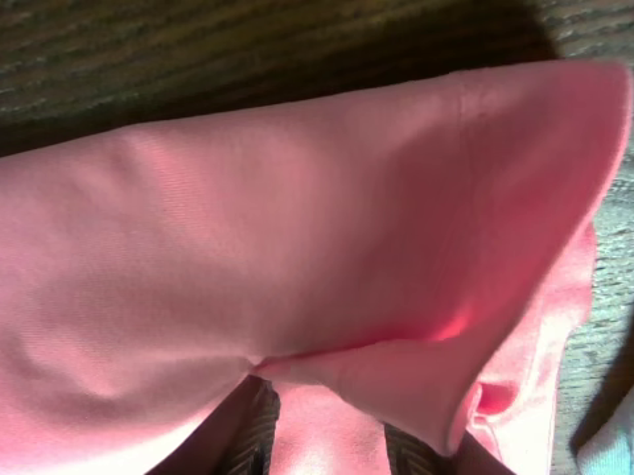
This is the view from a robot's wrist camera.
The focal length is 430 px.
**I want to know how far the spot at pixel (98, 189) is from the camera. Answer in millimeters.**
It's about 77 millimeters away.

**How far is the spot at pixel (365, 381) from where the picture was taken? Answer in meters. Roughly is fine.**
Around 0.08 meters.

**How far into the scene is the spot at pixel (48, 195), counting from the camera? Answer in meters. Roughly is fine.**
Somewhere near 0.08 meters.

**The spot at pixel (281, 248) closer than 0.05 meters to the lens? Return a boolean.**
False

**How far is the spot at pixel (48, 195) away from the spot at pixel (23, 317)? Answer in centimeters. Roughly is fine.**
About 3 centimeters apart.

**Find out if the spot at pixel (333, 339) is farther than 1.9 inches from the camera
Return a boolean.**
True

